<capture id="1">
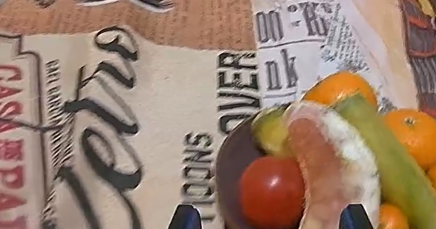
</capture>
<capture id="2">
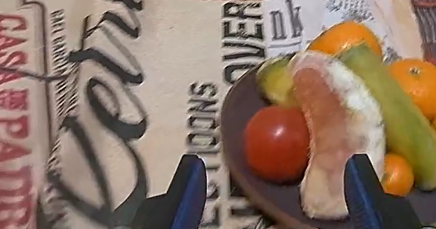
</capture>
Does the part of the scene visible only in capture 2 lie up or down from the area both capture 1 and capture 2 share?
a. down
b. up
a. down

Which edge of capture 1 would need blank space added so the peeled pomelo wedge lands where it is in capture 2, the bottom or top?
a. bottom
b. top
a. bottom

